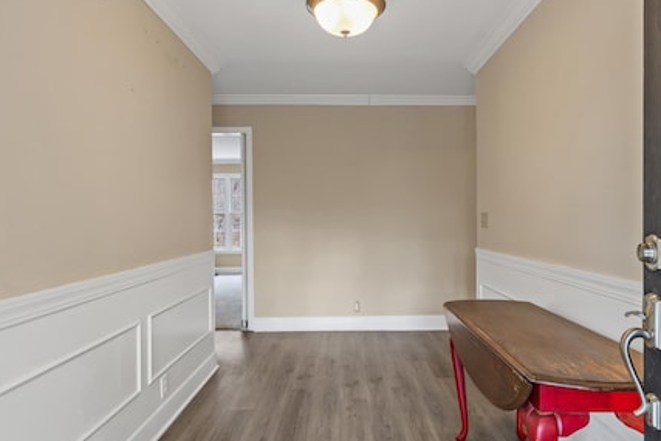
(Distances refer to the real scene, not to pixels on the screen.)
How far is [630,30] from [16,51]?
2.16m

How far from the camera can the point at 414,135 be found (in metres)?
4.34

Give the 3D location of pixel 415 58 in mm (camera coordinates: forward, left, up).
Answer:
(3244, -673, 1265)

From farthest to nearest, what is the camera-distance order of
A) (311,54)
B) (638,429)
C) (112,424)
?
(311,54), (112,424), (638,429)

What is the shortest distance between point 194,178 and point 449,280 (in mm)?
2735

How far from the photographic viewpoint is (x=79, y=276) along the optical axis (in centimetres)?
175

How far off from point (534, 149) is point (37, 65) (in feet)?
7.61

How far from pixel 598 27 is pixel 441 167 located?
2653 mm

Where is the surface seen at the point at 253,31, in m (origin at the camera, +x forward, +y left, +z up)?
(2.86, 0.51, 1.26)

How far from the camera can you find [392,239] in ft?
14.4

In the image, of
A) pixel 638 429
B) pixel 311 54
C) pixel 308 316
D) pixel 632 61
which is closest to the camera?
pixel 638 429

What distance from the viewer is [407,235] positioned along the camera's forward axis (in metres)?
4.37

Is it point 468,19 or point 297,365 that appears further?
point 297,365

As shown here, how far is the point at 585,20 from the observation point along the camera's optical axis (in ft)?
5.88

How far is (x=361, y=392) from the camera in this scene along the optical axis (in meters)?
2.87

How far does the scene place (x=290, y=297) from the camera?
4.40 metres

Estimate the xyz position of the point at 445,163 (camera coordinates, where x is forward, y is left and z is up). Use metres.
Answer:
(4.35, -1.22, 0.60)

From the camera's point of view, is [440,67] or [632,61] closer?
[632,61]

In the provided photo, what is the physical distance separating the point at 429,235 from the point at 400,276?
525 mm

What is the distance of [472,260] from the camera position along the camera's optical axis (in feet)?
14.3

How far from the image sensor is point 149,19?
2382 mm

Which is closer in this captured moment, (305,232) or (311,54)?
(311,54)

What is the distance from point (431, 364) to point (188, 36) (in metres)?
3.01
